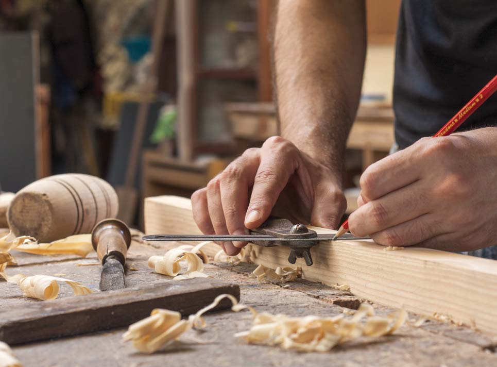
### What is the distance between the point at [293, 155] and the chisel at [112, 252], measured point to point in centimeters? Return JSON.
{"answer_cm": 18.8}

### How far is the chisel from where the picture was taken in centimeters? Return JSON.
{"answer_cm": 81.0}

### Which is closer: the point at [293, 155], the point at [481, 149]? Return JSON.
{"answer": "point at [481, 149]"}

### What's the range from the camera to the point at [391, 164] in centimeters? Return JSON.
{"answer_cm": 71.5}

